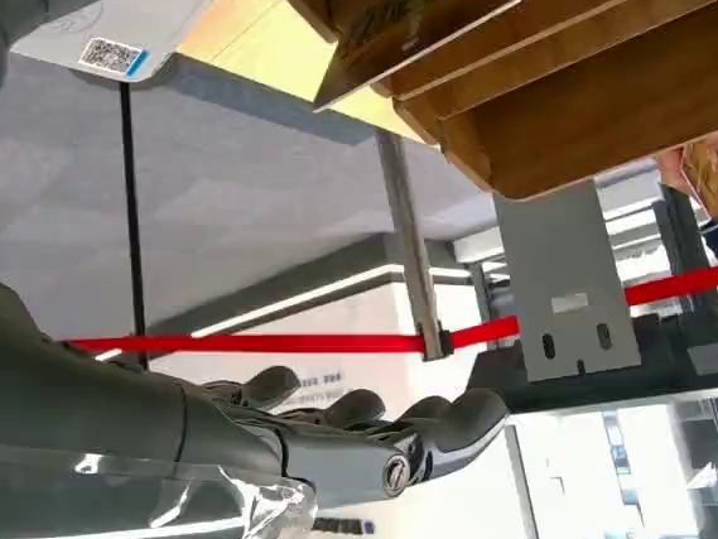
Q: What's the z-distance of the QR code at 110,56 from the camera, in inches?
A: 9.7
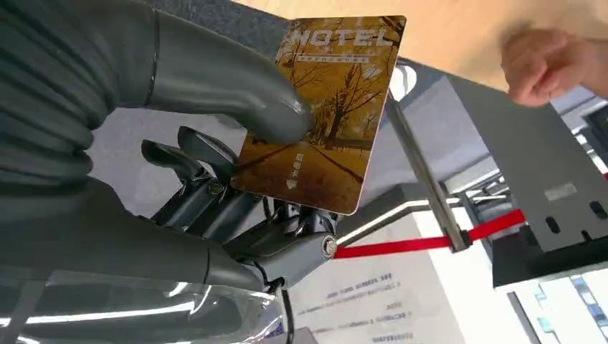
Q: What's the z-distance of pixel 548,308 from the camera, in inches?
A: 112.4
